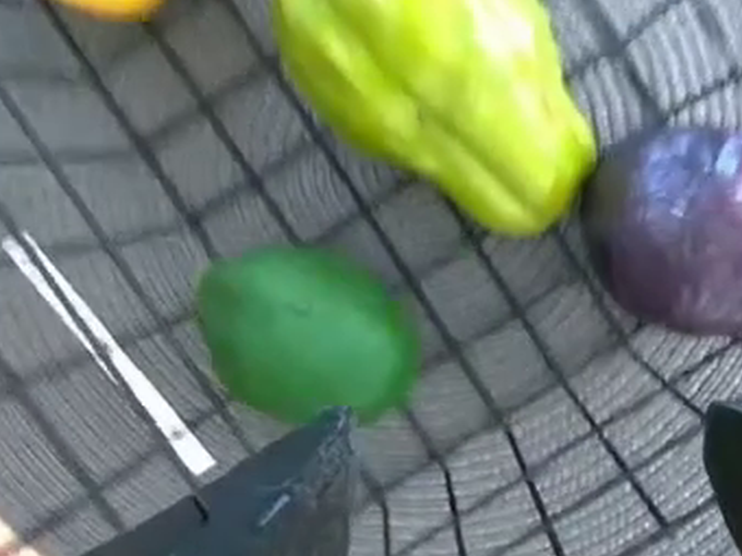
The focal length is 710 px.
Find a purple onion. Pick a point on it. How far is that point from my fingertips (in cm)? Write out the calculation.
Where the fingertips would meet: at (537, 432), depth ≈ 10.9 cm
Purple onion: at (703, 223), depth ≈ 19.5 cm
Forward = object depth - fingertip depth = 19.5 - 10.9 = 8.6 cm
Right of the fingertips ≈ 5.4 cm
Down from the fingertips ≈ -4.3 cm
Total distance = √(forward² + right² + down²) = √(8.6² + 5.4² + (-4.3)²) = 11.0 cm
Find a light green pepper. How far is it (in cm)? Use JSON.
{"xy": [437, 68], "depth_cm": 18.5}
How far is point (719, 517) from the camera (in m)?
0.26
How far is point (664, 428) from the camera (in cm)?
25.5
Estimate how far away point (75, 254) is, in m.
0.24
